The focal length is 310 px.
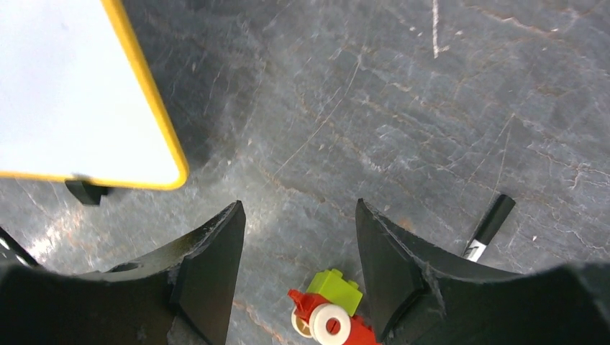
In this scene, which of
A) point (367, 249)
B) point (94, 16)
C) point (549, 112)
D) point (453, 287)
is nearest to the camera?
point (453, 287)

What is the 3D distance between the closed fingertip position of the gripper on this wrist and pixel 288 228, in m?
0.11

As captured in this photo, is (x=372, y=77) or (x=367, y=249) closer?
(x=367, y=249)

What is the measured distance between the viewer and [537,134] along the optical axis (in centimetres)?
23.9

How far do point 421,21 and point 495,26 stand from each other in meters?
0.05

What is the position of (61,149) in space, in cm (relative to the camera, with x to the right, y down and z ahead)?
(-16.8, -1.7, 21.4)

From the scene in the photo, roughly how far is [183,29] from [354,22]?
13.1cm

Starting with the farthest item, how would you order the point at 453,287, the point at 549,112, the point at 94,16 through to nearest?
1. the point at 549,112
2. the point at 94,16
3. the point at 453,287

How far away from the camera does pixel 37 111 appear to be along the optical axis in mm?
191

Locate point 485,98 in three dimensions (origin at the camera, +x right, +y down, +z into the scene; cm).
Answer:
(13.9, -5.8, 23.7)

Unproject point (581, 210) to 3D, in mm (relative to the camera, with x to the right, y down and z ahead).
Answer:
(222, 30, 246)

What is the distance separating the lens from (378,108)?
0.24 m

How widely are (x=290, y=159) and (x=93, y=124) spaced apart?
13.5 centimetres

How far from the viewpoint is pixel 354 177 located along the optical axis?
25.1 cm

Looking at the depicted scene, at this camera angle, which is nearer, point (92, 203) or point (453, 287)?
point (453, 287)

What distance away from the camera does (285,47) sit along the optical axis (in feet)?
0.78

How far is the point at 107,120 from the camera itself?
0.19 m

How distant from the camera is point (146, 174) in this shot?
0.22m

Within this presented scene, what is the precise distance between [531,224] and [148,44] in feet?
1.11

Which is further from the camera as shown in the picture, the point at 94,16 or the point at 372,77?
the point at 372,77

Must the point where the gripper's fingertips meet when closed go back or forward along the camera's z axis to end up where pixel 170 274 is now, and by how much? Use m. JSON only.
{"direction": "back", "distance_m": 0.084}

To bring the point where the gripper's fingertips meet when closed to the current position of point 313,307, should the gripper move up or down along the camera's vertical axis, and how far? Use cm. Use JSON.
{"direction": "down", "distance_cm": 8.0}

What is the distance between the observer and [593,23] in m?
0.23

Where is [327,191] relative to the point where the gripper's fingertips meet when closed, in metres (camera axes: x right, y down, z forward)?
(0.021, -0.002, 0.104)

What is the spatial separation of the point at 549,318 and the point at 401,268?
4.3cm

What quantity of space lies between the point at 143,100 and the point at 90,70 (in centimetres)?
2.9

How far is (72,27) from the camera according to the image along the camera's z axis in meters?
0.15
